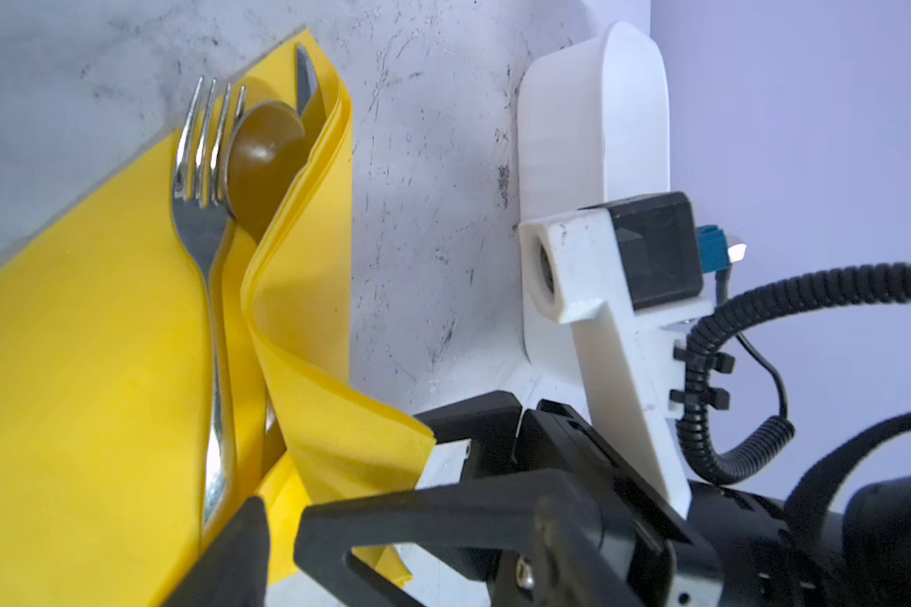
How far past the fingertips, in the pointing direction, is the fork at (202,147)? Looks like 10.2 cm.
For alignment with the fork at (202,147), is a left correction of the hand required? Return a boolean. true
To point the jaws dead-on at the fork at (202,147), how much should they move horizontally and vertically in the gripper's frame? Go 6.8 cm to the left and 4.4 cm up.
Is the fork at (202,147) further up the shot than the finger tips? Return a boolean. True.
